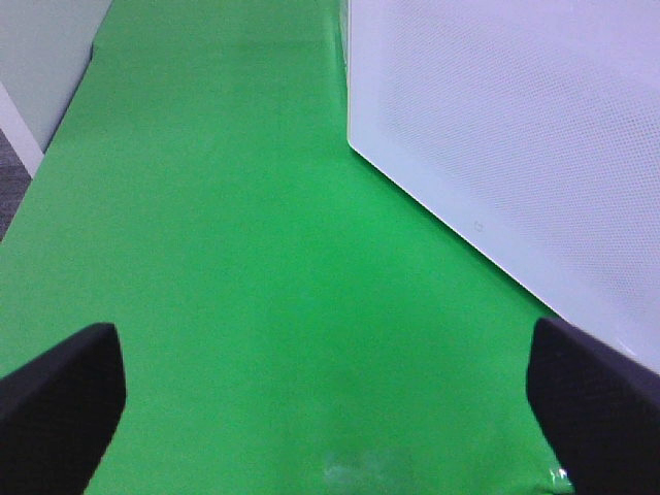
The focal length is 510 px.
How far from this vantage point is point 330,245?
474 mm

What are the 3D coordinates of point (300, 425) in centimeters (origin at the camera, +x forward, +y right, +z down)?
(35.8, -1.9, 14.0)

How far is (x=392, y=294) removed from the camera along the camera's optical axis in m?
0.433

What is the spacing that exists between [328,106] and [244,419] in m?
0.397

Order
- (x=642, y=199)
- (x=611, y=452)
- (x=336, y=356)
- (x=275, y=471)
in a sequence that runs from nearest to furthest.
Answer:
1. (x=611, y=452)
2. (x=642, y=199)
3. (x=275, y=471)
4. (x=336, y=356)

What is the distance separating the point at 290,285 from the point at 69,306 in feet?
0.614

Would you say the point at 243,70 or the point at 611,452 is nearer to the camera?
the point at 611,452

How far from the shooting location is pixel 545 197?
36.6cm

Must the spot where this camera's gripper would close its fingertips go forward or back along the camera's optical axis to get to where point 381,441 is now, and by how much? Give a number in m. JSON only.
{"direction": "forward", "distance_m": 0.229}

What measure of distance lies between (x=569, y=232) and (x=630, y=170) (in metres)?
0.071

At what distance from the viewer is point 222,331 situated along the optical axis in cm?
41.3

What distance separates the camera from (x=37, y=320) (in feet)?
1.402

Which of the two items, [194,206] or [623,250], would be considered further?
[194,206]

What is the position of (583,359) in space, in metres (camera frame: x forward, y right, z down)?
(0.100, 0.049, 0.026)

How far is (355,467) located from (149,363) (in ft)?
0.573

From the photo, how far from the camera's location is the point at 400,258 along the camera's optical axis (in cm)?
46.0

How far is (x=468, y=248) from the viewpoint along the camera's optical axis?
18.34 inches

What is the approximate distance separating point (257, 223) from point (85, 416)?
39.7 centimetres

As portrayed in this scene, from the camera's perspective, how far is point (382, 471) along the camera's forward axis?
0.336 metres

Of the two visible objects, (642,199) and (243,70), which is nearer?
(642,199)

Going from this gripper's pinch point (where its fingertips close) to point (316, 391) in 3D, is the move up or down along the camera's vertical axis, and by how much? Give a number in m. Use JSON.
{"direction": "down", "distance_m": 0.091}

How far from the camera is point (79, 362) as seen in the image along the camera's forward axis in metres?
0.100

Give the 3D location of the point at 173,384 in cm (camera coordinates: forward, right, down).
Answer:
(38.4, -11.6, 11.9)

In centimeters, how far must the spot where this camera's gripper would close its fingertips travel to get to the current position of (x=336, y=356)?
28.3

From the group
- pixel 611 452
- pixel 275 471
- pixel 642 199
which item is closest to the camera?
pixel 611 452

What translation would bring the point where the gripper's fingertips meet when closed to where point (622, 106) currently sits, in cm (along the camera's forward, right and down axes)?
(16.9, 16.6, -9.9)

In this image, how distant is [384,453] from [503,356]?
0.391 ft
